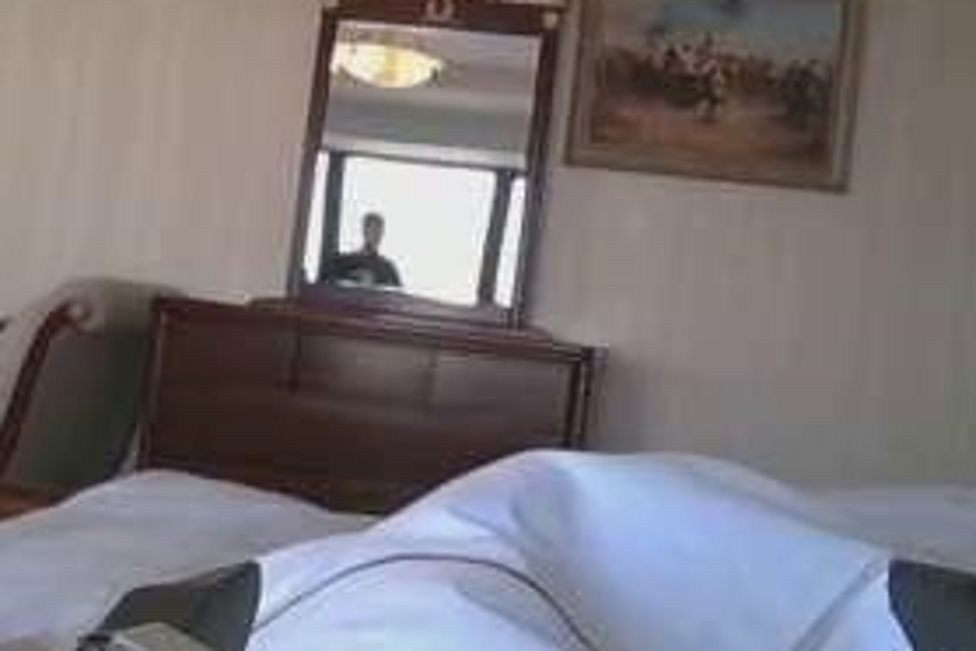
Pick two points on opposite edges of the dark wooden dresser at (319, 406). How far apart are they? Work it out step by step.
Actual size ≈ 109.0 cm
Edge pixels: (153, 388), (584, 436)
Size in the image = √((584 - 153)² + (436 - 388)²) = 434 px
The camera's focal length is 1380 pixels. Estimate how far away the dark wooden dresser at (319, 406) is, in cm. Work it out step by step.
Depth = focal length × actual size / size in the image = 1380 × 109.0 / 434 = 346.6 cm
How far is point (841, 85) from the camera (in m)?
3.751
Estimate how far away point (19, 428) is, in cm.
326.4
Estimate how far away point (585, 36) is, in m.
3.840
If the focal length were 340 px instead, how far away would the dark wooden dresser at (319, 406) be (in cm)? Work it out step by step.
Depth = focal length × actual size / size in the image = 340 × 109.0 / 434 = 85.4 cm
